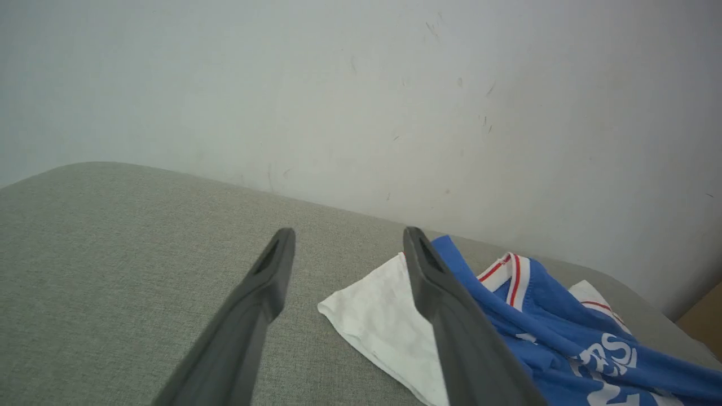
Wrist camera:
Query: Tell me the distance from the viewpoint to pixel 361,32. Reply in plain English.
Result: The depth is 47.0 cm.
Query: Need depth of pixel 426,79 from the camera. Reply in plain English.
Result: Maybe 50.8 cm.
Query: What's the depth to the pale scuffed wall located at 361,84? Reply in plain English.
Result: About 51.1 cm.
Query: pixel 198,210 or pixel 271,106 nearer to camera
Reply in plain English.
Result: Pixel 198,210, by the look of it.
Query: Range to pixel 664,140? Reply in plain English.
Result: Roughly 56.7 cm from the viewpoint.
Query: Please compute the straight-line distance between the pale scuffed wall located at 361,84 and pixel 63,35. Reply in plain English.
Result: Just about 54.6 cm.
Query: From the camera's viewpoint, is pixel 63,35 closer in than pixel 101,147? Answer yes or no.
Result: yes
